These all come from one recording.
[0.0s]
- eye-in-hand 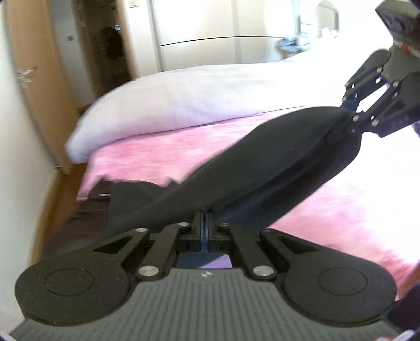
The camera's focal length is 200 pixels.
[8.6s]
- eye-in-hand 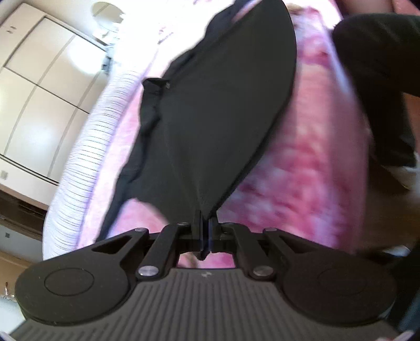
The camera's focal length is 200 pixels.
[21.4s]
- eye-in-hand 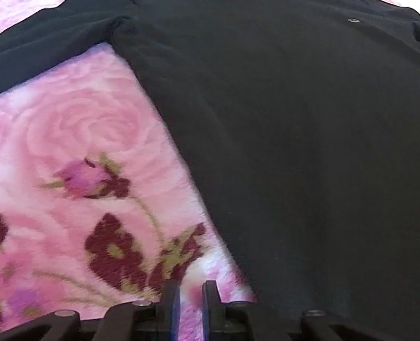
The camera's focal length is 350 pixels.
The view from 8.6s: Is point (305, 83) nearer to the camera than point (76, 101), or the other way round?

Pretty sure it's point (305, 83).

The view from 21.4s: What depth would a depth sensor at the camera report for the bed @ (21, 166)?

Looks like 20.9 cm.

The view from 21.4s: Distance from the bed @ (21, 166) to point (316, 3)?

Around 47.8 cm.

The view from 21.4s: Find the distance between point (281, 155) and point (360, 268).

approx 9.3 cm

